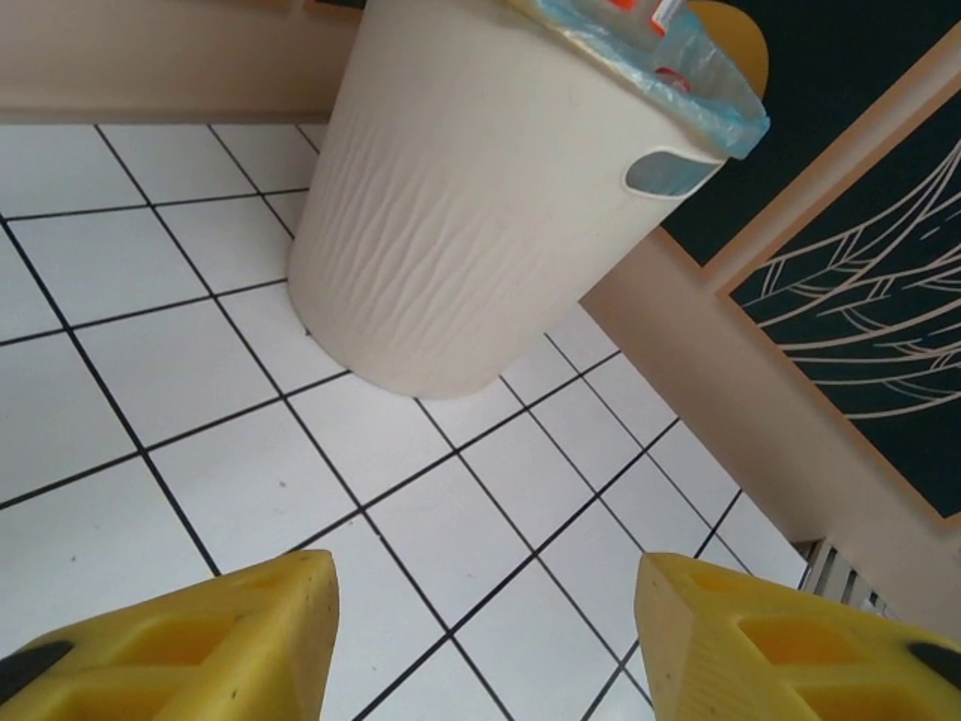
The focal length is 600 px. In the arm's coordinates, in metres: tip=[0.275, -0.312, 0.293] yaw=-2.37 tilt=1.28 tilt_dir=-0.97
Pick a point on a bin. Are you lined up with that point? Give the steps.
Bin: at (491, 168)
Going straight down, the gripper lands: below the image
Error right in the image ≈ 0.038 m
Error up in the image ≈ 0.264 m
Image right, in the arm's axes = (cos(yaw), sin(yaw)) = (cos(-2.37), sin(-2.37)) = (-0.717, -0.697)
Image up, in the arm's axes = (-sin(yaw), cos(yaw)) = (0.697, -0.717)
Move = error right × image right + error up × image up = 0.038 × (-0.717, -0.697) + 0.264 × (0.697, -0.717) = (0.157, -0.216) m
New position = tip + move = (0.275, -0.312) + (0.157, -0.216) = (0.432, -0.528) m
Distance to move = √(0.157² + (-0.216)²) = 0.267 m
Lined up (within 0.02 m)? 0.267 ≥ 0.02, so no
